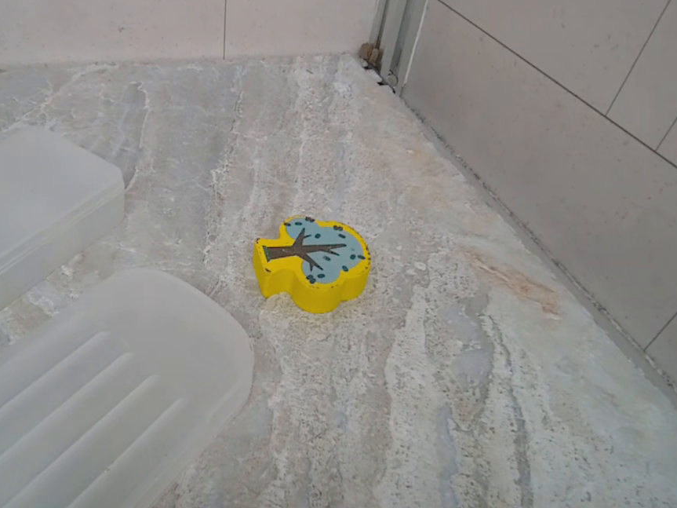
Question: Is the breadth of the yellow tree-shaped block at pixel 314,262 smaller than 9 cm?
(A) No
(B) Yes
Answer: (B)

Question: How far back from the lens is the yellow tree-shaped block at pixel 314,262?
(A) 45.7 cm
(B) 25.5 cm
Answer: (B)

